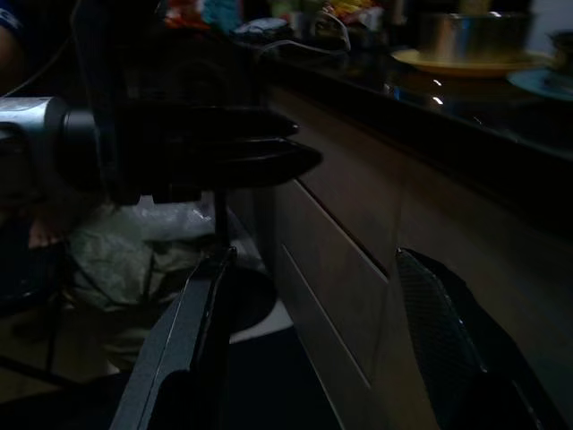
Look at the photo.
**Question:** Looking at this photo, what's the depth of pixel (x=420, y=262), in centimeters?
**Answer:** About 9.5 centimeters.

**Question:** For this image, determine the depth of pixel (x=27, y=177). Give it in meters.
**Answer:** About 0.180 meters.

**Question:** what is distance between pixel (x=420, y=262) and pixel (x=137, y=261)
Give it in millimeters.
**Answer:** About 1000 millimeters.

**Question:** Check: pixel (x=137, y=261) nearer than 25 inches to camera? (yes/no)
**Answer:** No.

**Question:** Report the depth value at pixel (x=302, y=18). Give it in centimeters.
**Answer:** About 90.7 centimeters.

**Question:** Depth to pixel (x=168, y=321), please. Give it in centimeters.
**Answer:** About 7.6 centimeters.

